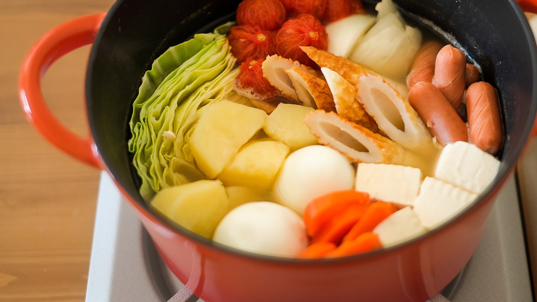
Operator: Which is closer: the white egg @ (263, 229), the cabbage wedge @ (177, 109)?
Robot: The nearer to the camera, of the white egg @ (263, 229) and the cabbage wedge @ (177, 109), is the white egg.
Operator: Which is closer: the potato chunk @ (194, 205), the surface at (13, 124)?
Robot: The nearer to the camera, of the potato chunk @ (194, 205) and the surface at (13, 124), is the potato chunk @ (194, 205).
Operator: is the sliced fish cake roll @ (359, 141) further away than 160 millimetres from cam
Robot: Yes
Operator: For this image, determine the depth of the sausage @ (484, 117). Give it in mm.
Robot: The photo places the sausage @ (484, 117) at a depth of 362 millimetres.
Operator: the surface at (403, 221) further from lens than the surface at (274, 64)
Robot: No
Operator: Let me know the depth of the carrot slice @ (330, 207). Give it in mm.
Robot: Relative to the camera, the carrot slice @ (330, 207) sits at a depth of 320 millimetres.
